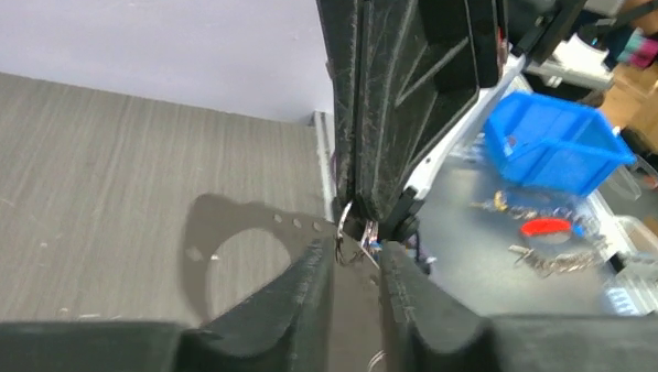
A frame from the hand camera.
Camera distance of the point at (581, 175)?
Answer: Close to 86.9 centimetres.
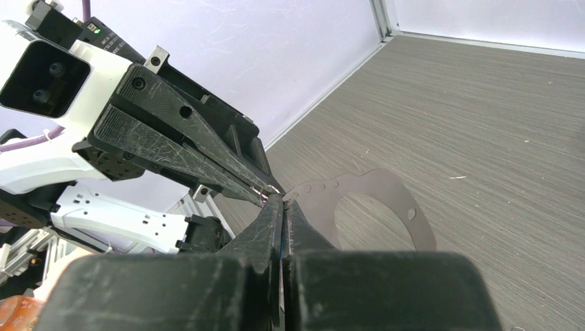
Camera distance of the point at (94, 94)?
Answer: Close to 18.4 centimetres.
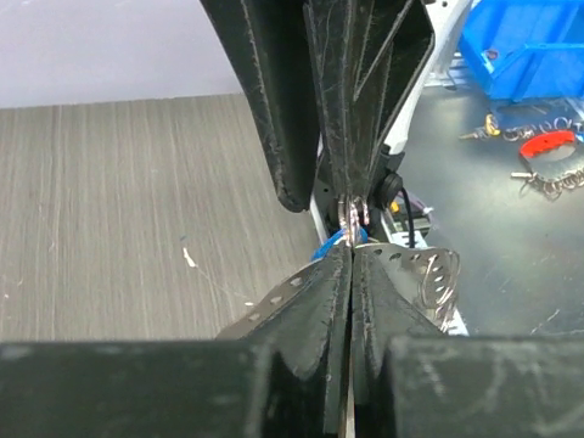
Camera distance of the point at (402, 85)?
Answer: Close to 19.1 centimetres.
